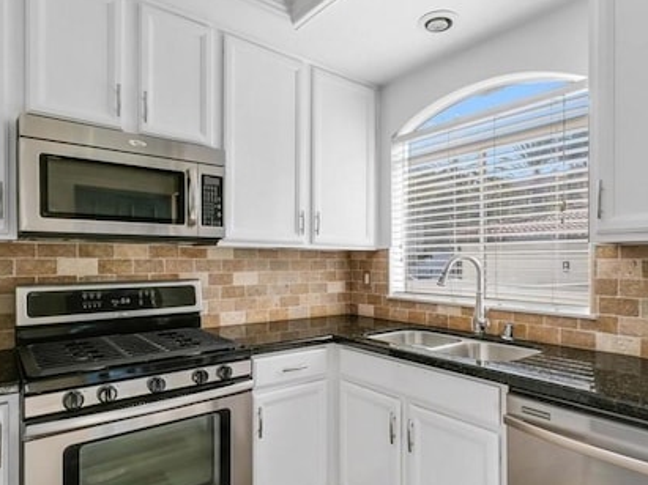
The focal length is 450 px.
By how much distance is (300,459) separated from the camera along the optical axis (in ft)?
7.19

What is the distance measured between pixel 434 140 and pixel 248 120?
3.52 feet

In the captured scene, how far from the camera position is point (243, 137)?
2.32 metres

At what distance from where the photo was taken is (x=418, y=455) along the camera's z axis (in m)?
1.86

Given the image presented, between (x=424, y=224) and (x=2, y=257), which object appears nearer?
(x=2, y=257)

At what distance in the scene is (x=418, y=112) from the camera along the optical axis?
104 inches

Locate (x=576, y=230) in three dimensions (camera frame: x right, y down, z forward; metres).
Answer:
(1.12, -0.05, 1.95)

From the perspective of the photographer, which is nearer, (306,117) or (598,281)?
(598,281)

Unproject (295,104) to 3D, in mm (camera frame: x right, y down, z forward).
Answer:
(-148, -757, 2513)

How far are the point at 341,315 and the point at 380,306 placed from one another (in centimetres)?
32

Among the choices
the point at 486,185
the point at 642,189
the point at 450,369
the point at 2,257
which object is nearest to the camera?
the point at 642,189

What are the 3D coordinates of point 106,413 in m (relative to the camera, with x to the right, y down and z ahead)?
(-0.75, 0.59, 1.60)

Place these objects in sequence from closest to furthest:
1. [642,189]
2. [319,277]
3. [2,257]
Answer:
[642,189] < [2,257] < [319,277]

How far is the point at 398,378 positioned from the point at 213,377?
2.55ft

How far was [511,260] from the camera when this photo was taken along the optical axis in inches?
87.4

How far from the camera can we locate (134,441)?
1.67 m

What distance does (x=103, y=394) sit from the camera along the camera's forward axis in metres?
1.58

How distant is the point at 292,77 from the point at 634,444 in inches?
87.0

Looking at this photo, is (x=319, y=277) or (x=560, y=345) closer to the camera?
(x=560, y=345)

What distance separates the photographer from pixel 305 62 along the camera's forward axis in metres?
2.54

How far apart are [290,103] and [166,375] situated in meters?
1.53

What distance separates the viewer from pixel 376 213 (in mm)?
2890

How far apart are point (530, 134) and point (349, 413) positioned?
63.5 inches
